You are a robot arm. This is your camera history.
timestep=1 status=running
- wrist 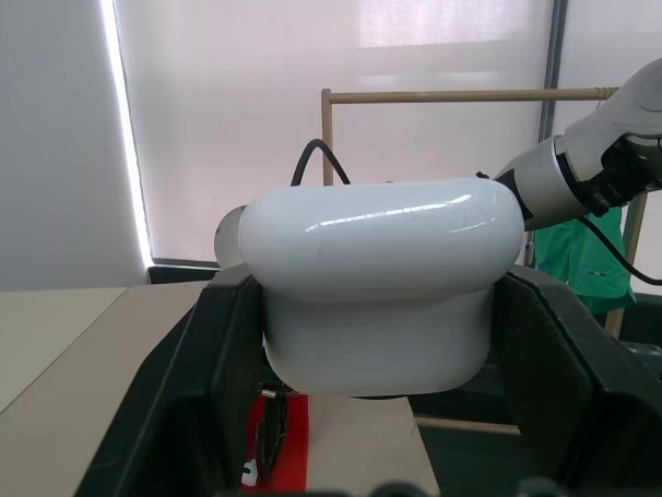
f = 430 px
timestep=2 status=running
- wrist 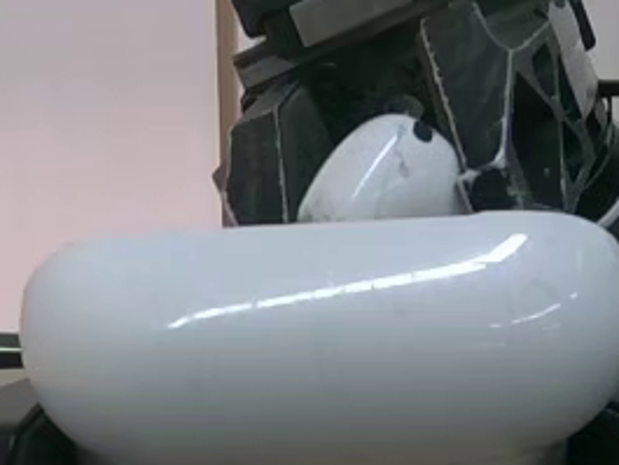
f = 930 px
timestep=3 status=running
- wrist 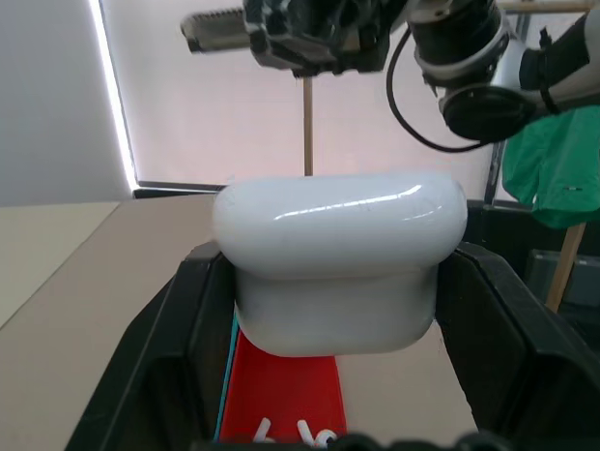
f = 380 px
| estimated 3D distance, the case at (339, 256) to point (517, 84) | 11.6 inches |
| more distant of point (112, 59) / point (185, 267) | point (112, 59) |
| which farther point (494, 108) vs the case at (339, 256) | point (494, 108) |
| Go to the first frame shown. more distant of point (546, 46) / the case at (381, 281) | point (546, 46) |
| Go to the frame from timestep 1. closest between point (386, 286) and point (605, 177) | point (386, 286) |
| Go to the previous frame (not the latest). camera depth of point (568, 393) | 3.0 inches |
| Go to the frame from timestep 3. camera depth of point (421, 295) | 3.5 inches |
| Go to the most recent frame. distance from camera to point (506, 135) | 12.8 inches |
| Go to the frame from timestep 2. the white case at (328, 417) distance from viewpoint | 2.9 inches |
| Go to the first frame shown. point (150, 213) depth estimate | 51.6 inches |
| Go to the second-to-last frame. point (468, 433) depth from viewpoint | 3.0 inches |
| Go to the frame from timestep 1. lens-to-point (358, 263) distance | 3.0 inches |
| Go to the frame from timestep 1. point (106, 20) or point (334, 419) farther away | point (106, 20) |
